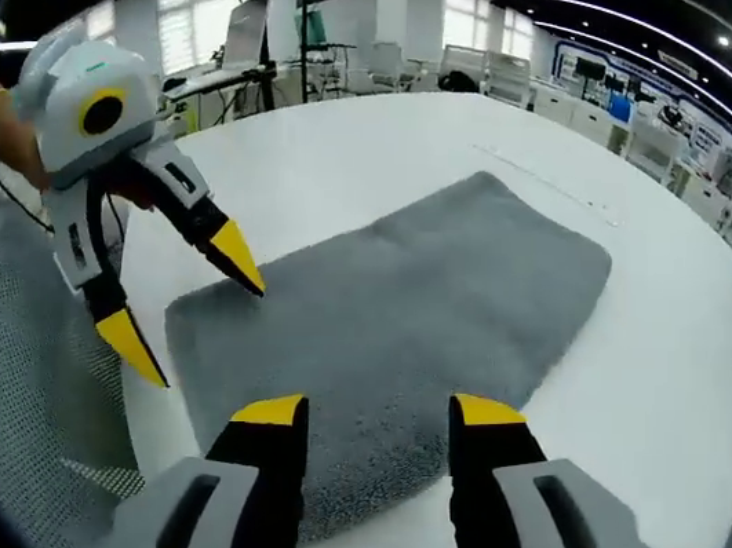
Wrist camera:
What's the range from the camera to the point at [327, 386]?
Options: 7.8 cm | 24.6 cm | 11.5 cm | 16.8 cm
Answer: 16.8 cm
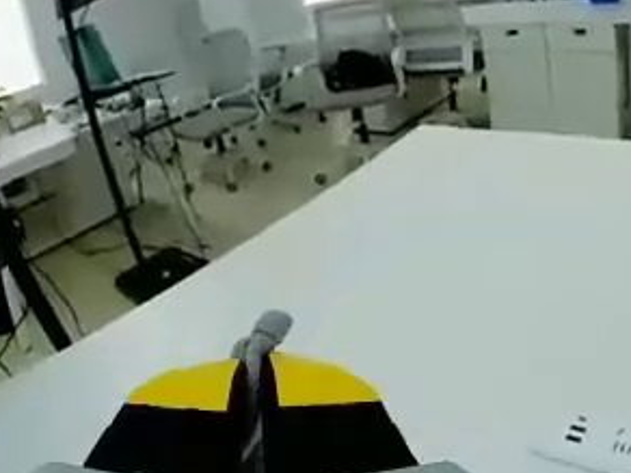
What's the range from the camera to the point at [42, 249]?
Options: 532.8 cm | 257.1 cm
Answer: 257.1 cm
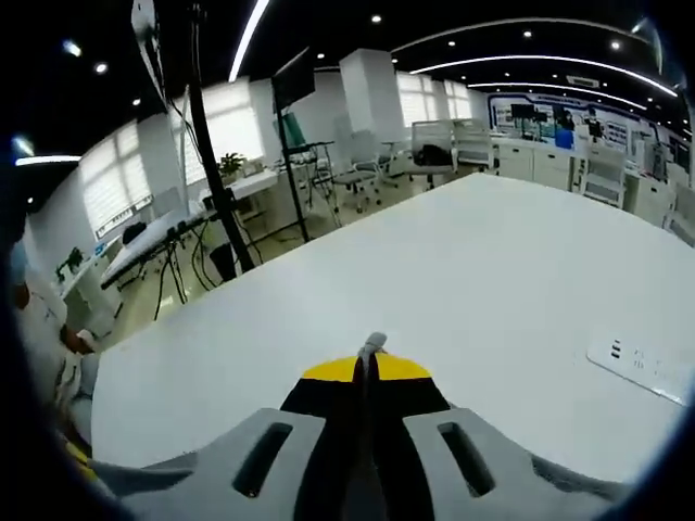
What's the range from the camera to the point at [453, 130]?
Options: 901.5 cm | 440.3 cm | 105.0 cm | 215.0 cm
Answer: 215.0 cm
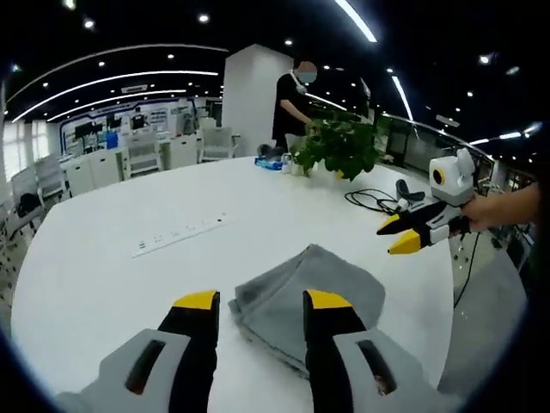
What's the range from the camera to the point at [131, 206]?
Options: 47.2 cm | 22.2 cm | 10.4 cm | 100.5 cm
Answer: 47.2 cm
